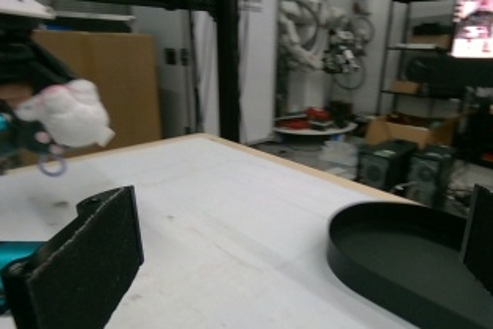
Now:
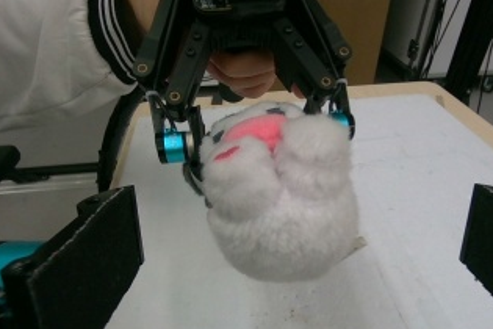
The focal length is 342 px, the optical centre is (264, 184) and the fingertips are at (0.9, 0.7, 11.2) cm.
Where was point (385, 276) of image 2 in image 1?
[201, 231]
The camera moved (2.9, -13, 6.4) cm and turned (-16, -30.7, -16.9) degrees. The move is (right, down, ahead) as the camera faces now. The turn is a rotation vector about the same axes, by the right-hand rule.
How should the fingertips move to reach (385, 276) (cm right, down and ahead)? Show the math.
Match in image 1: (201, 231)
Lens distortion: small
Without the rotation = (201, 231) rotated by (16, 30.7, 16.9) degrees = (392, 141)
Shift in y = 141 − 276 = -135 px
Pixels from centre = 141 − 184 = -43 px
Depth = (focal length × move down − pixels from centre × move ahead) ÷ shift = (342 × (-13) − (-43) × 6.4) ÷ (-135) = (-4446 − (-275.2)) ÷ (-135) = -4170.8 ÷ (-135) = 30.9 cm
Right of the camera = (x − centre x) × depth ÷ focal length = (385 − 264) × 30.9 ÷ 342 = 10.9 cm
Down from the camera = (y − centre y) × depth ÷ focal length = (276 − 184) × 30.9 ÷ 342 = 8.3 cm
Offset = (right, down, depth) − fingertips = (10.9, 8.3, 30.9) − (0.9, 0.7, 11.2) = (10.0, 7.6, 19.7) cm
Between the fingers? no
